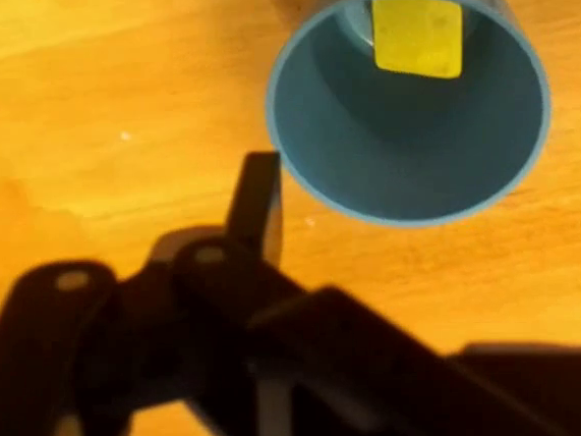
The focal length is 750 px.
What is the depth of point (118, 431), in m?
0.109
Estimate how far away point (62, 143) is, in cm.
31.6
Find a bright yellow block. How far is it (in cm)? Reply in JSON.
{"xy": [417, 37], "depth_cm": 23.8}
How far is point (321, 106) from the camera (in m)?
0.232
